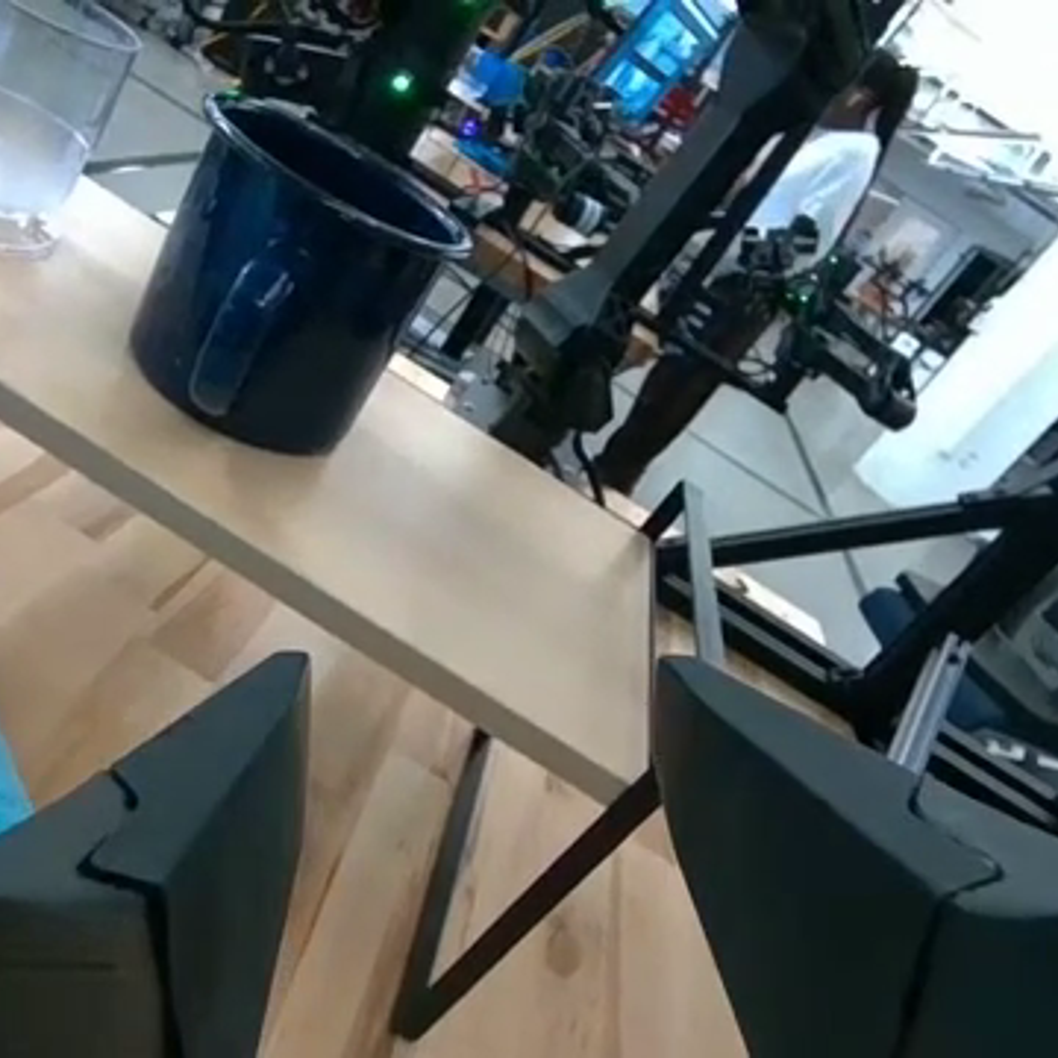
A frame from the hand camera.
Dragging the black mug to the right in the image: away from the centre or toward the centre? toward the centre
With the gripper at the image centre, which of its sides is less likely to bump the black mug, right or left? right
